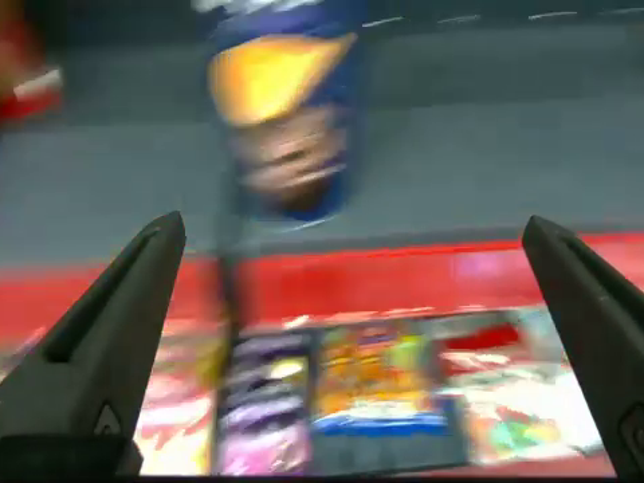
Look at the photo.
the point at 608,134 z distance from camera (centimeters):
31
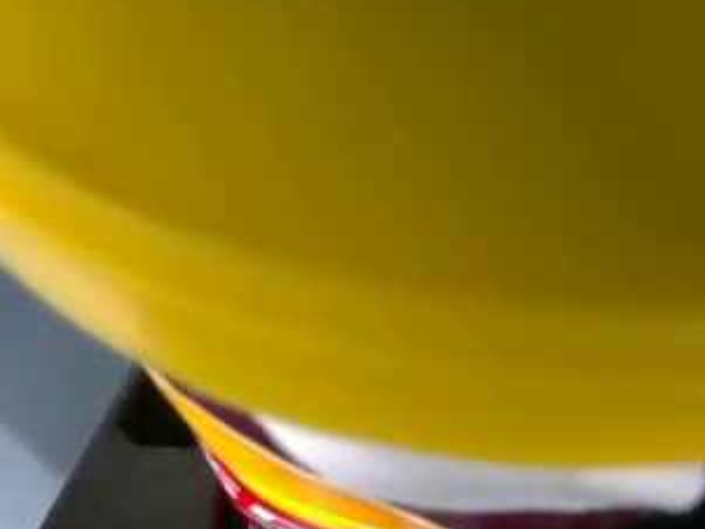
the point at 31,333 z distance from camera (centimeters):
25
